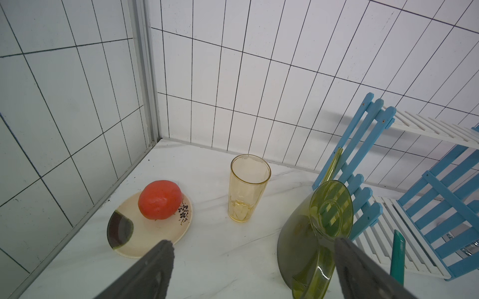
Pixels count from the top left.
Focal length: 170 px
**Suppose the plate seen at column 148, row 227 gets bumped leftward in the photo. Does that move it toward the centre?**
no

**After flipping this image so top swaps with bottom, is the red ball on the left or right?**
left

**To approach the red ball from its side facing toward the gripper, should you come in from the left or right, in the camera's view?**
right

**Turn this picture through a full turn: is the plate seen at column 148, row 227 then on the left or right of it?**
left

